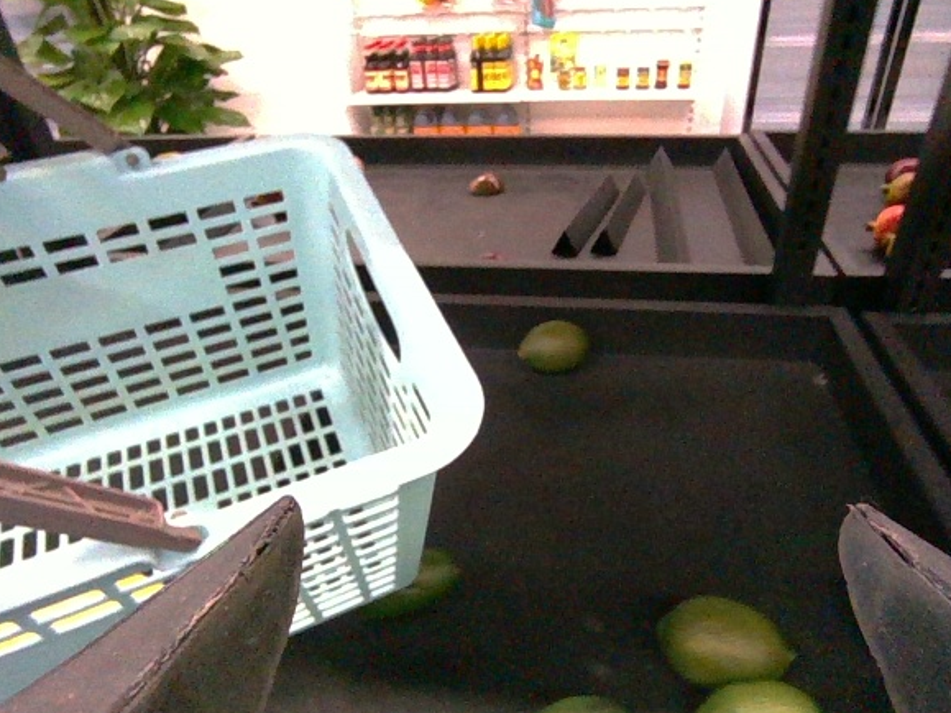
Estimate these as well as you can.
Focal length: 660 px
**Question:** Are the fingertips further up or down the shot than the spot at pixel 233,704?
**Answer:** Up.

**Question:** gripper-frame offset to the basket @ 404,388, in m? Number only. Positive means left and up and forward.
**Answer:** (0.070, -0.112, 0.227)

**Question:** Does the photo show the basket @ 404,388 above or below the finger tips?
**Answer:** Above.

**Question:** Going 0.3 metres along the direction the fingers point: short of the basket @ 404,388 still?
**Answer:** Nope.

